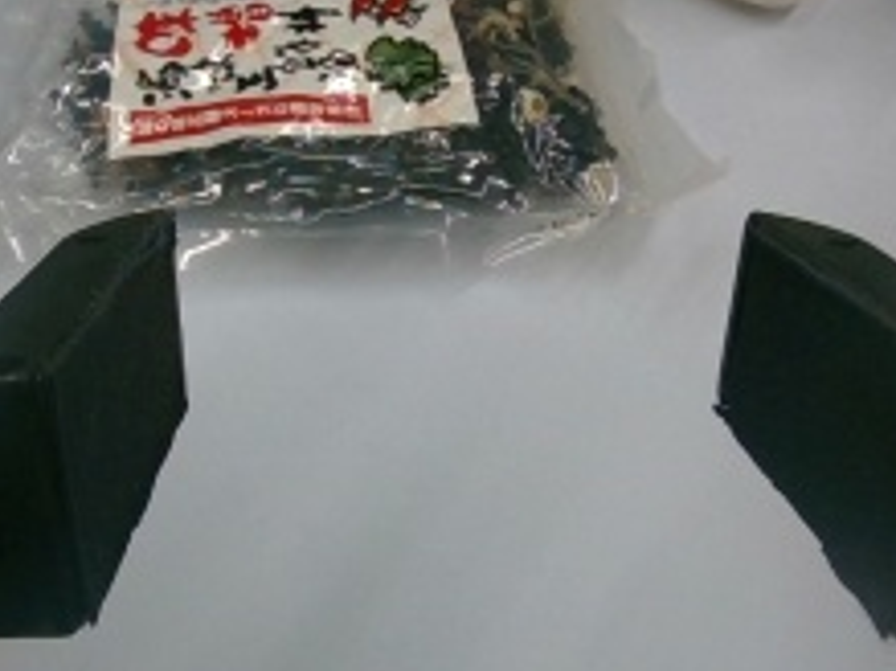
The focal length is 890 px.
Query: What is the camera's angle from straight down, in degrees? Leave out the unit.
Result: 35
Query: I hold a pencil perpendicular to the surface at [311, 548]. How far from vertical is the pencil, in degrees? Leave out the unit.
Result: 0
